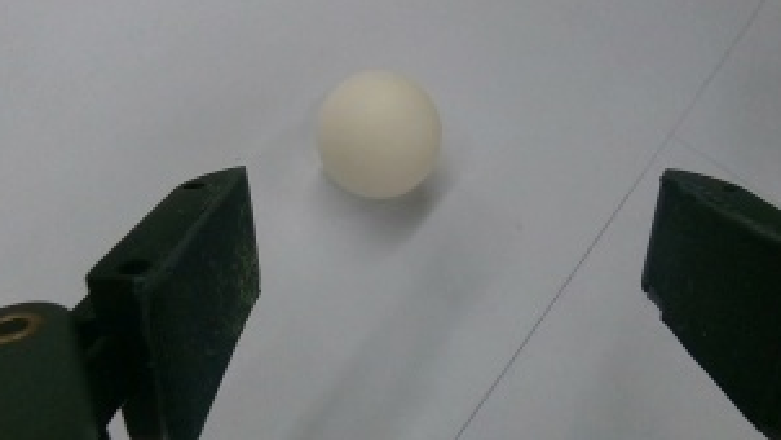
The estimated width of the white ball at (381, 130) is 0.037 meters.
